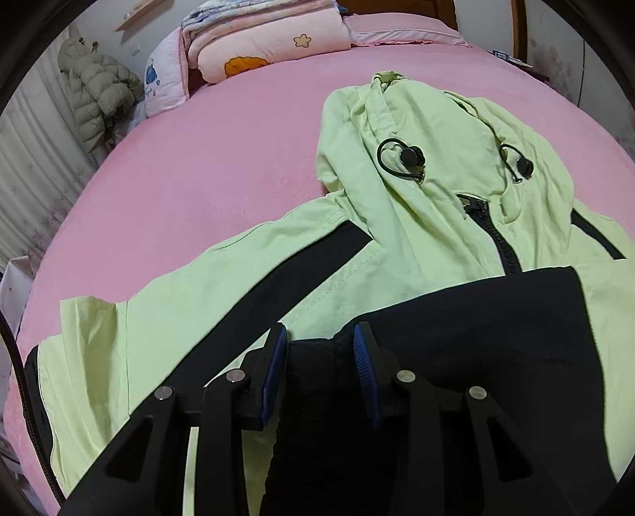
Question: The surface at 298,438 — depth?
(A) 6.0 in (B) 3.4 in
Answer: (B)

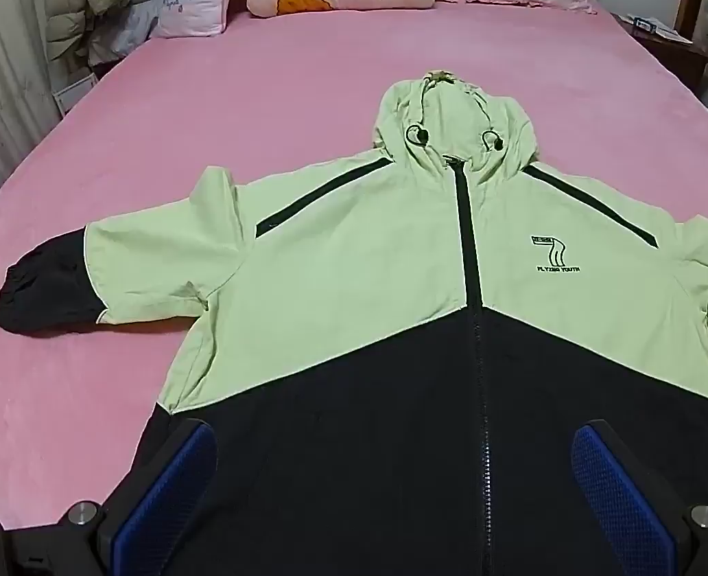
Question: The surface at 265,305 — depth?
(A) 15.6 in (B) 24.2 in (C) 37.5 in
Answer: (A)

